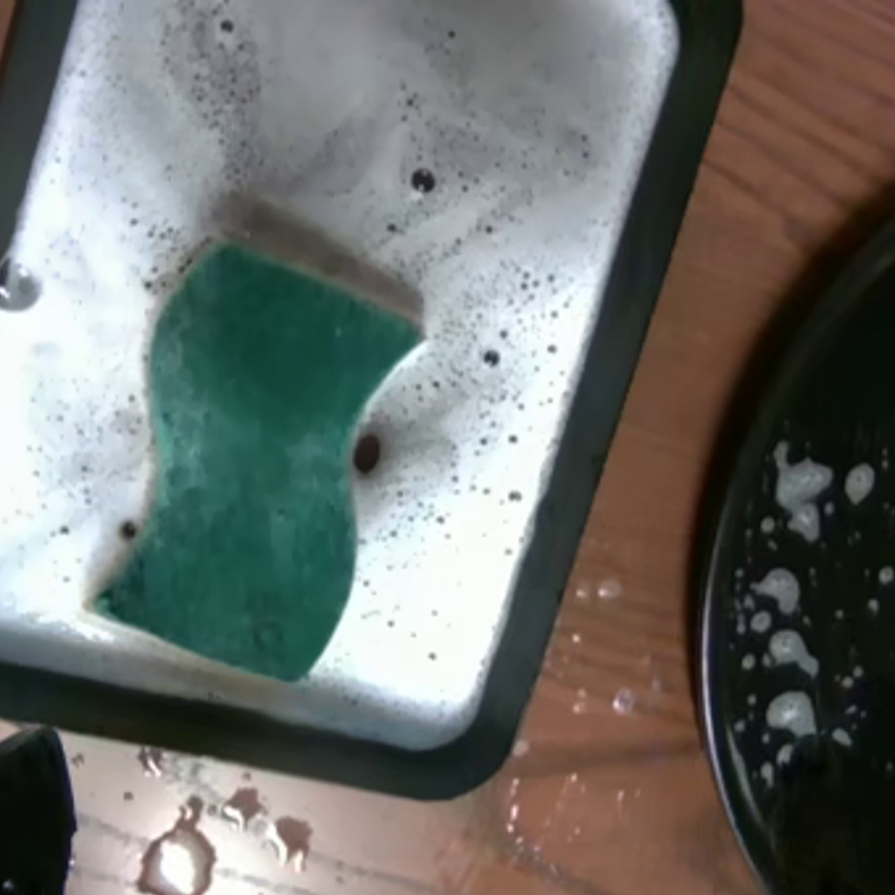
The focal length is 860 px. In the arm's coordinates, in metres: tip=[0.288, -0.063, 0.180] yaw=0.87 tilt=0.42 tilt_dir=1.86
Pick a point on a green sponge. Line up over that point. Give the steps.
Green sponge: pixel (246, 461)
Where the gripper would land: (286, 531)
Error right in the image ≈ -0.012 m
Error up in the image ≈ 0.021 m
Image right, in the arm's axes = (cos(yaw), sin(yaw)) = (cos(0.87), sin(0.87)) = (0.645, 0.764)
Image up, in the arm's axes = (-sin(yaw), cos(yaw)) = (-0.764, 0.645)
Move = error right * image right + error up * image up = -0.012 * (0.645, 0.764) + 0.021 * (-0.764, 0.645) = (-0.024, 0.004) m
Goal = tip + move = (0.288, -0.063) + (-0.024, 0.004) = (0.264, -0.059) m
Length of the move = sqrt((-0.024)^2 + 0.004^2) = 0.024 m
Lined up already (within 0.02 m)? 0.024 >= 0.02, so no
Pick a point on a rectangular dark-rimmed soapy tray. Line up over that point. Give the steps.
Rectangular dark-rimmed soapy tray: pixel (614, 396)
Where the gripper would land: (286, 531)
Error right in the image ≈ 0.111 m
Error up in the image ≈ 0.040 m
Image right, in the arm's axes = (cos(yaw), sin(yaw)) = (cos(0.87), sin(0.87)) = (0.645, 0.764)
Image up, in the arm's axes = (-sin(yaw), cos(yaw)) = (-0.764, 0.645)
Move = error right * image right + error up * image up = 0.111 * (0.645, 0.764) + 0.040 * (-0.764, 0.645) = (0.041, 0.111) m
Goal = tip + move = (0.288, -0.063) + (0.041, 0.111) = (0.329, 0.048) m
Length of the move = sqrt(0.041^2 + 0.111^2) = 0.118 m
Lined up already (within 0.02 m)? 0.118 >= 0.02, so no
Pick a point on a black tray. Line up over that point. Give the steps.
Black tray: pixel (893, 656)
Where the gripper would land: (286, 531)
Error right in the image ≈ 0.234 m
Error up in the image ≈ -0.059 m
Image right, in the arm's axes = (cos(yaw), sin(yaw)) = (cos(0.87), sin(0.87)) = (0.645, 0.764)
Image up, in the arm's axes = (-sin(yaw), cos(yaw)) = (-0.764, 0.645)
Move = error right * image right + error up * image up = 0.234 * (0.645, 0.764) + (-0.059) * (-0.764, 0.645) = (0.196, 0.141) m
Goal = tip + move = (0.288, -0.063) + (0.196, 0.141) = (0.484, 0.078) m
Length of the move = sqrt(0.196^2 + 0.141^2) = 0.241 m
Lined up already (within 0.02 m)? 0.241 >= 0.02, so no
